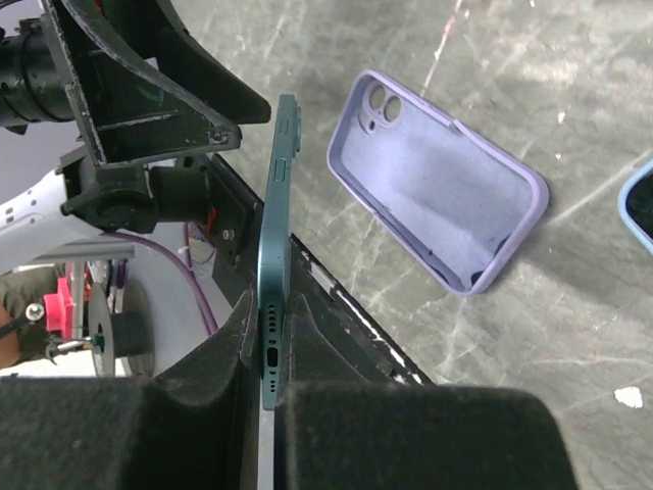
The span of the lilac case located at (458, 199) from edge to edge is 3 inches.
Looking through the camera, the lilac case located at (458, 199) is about 10 inches away.
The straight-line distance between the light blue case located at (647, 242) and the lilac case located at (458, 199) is 4 inches.
